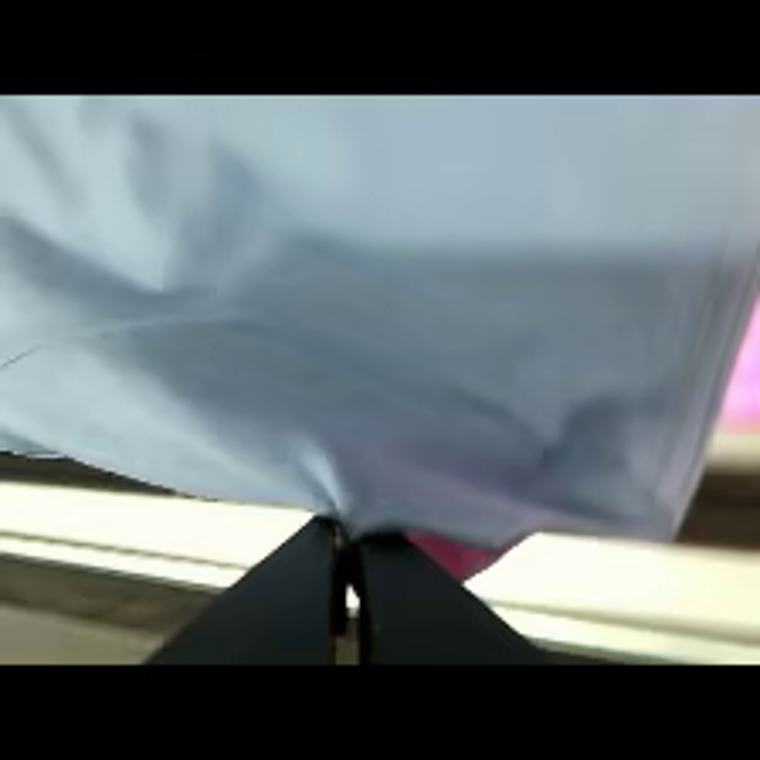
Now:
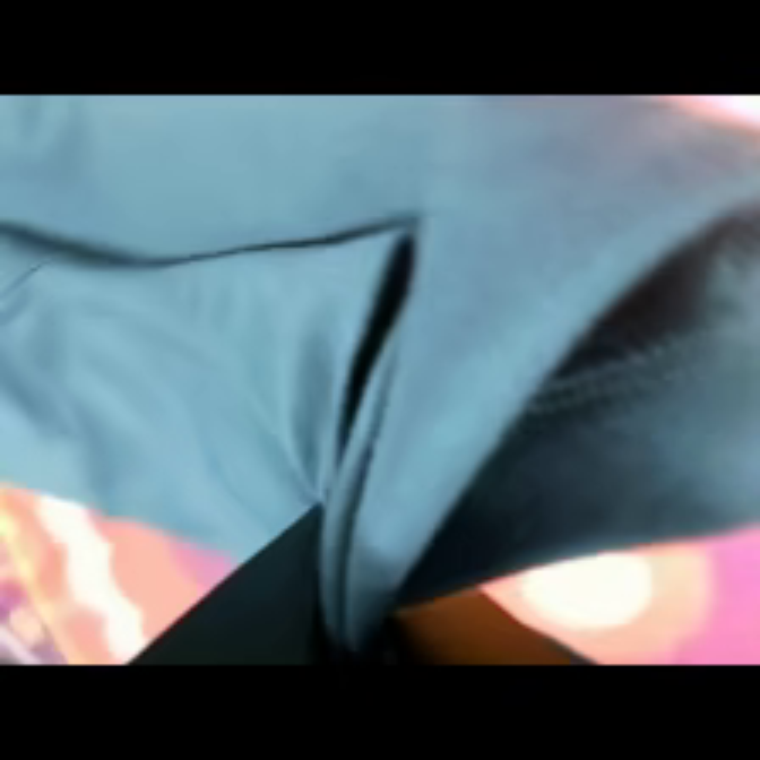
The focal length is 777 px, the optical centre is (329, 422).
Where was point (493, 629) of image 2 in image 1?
on the gripper
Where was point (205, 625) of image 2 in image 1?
on the gripper
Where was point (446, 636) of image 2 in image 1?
on the gripper
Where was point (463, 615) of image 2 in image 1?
on the gripper
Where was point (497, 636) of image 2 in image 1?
on the gripper
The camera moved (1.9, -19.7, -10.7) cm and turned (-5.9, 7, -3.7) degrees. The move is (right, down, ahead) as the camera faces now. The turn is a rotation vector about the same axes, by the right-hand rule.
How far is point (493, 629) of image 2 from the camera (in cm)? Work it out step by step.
Match in image 1: it moves with the camera, so can't triangulate
Estimated depth ≈ 10.9 cm
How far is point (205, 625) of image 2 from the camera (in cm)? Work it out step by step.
Match in image 1: it moves with the camera, so can't triangulate
Estimated depth ≈ 10.5 cm
